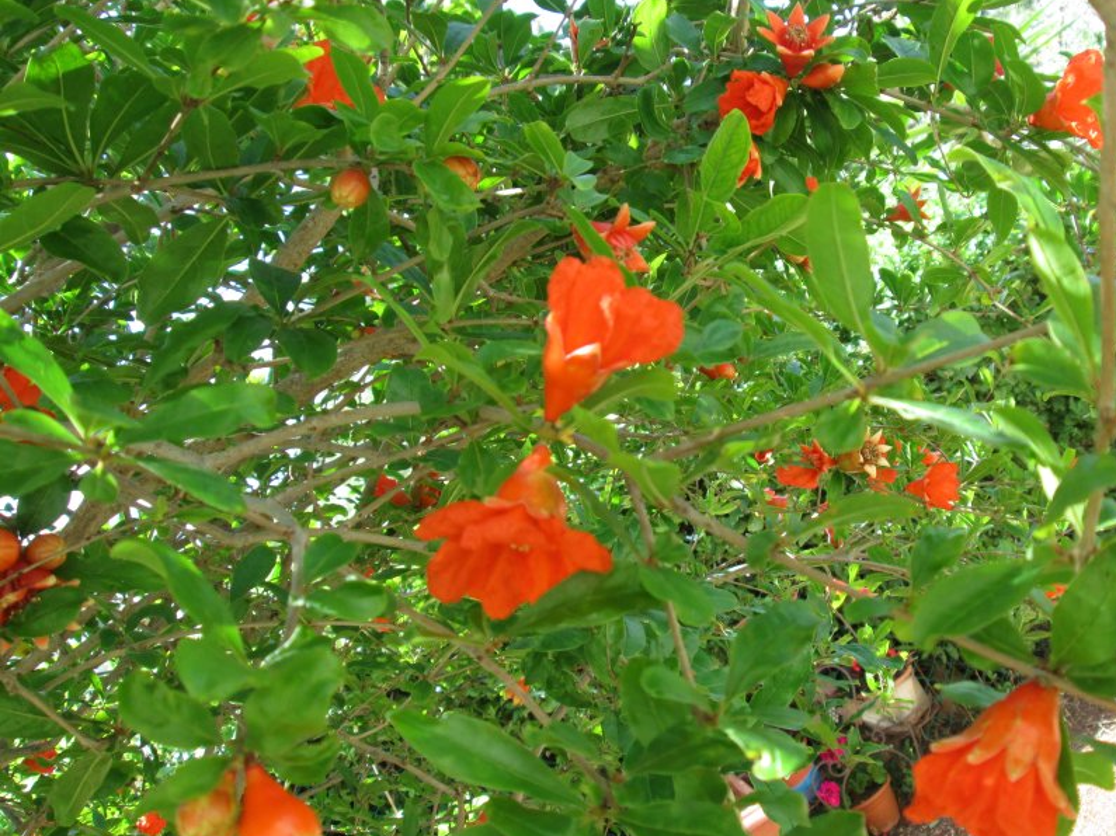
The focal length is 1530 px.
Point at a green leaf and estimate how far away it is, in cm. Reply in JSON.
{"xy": [482, 755], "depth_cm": 41.1}
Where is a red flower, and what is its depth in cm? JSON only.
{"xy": [510, 543], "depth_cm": 41.2}
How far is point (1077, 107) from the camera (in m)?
0.528
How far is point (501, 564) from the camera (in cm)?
41.8
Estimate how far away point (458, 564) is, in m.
0.418
